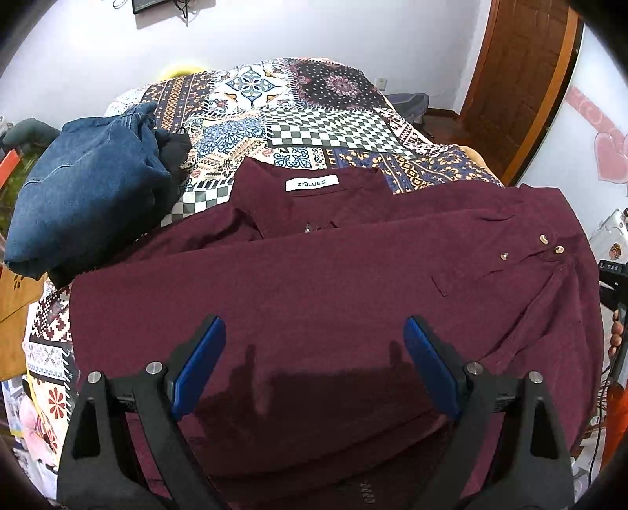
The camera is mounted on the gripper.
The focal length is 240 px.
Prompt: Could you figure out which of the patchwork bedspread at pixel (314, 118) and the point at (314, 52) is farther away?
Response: point at (314, 52)

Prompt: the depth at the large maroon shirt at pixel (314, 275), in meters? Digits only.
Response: 0.199

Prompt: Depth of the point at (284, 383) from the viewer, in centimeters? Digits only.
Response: 14.2

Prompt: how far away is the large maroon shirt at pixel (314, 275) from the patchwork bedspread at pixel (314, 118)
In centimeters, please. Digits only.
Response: 32.6

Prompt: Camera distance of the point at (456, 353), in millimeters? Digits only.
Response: 76

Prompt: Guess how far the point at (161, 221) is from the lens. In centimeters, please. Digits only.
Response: 23.0

